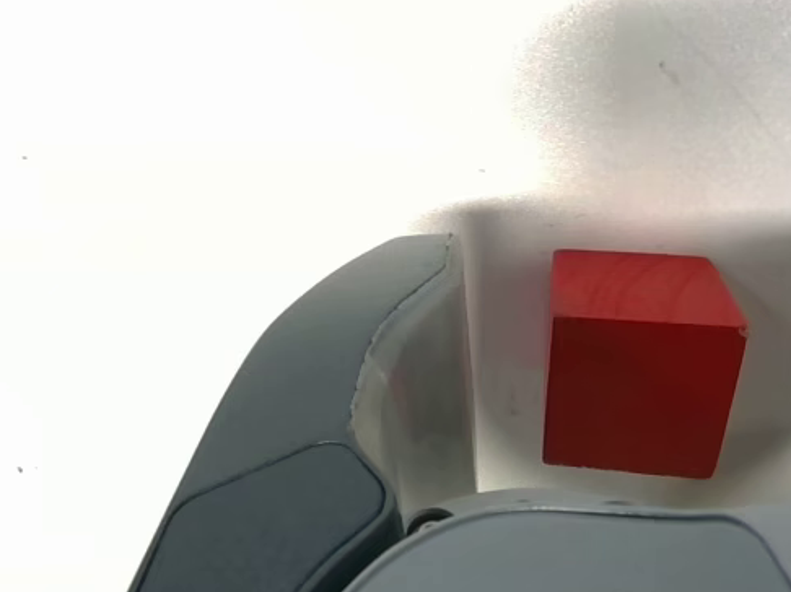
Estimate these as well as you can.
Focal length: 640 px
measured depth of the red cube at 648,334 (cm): 13.2
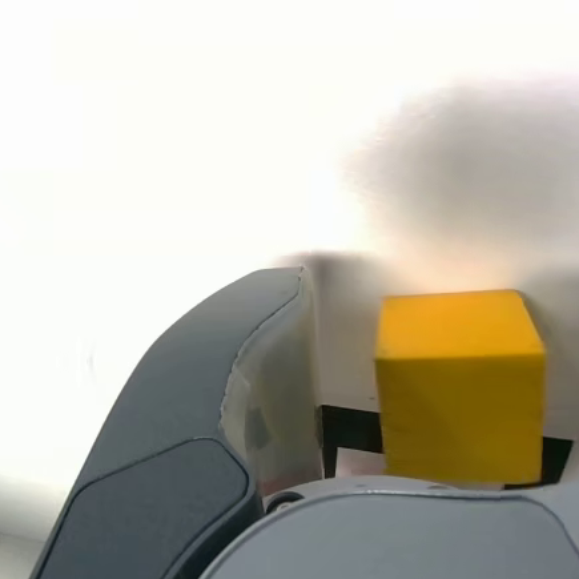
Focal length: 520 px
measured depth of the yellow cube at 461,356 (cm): 12.5
